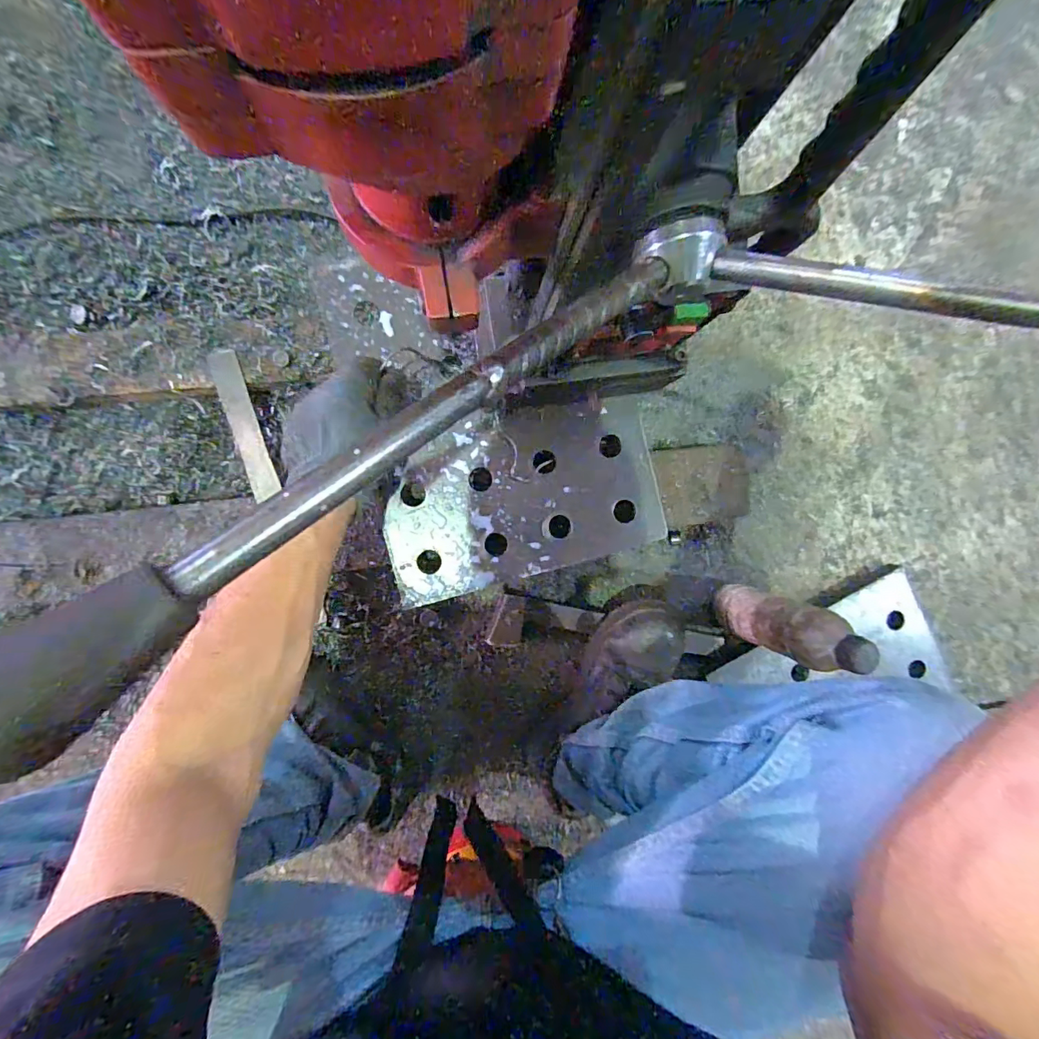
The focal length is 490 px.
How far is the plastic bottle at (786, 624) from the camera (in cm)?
56.4
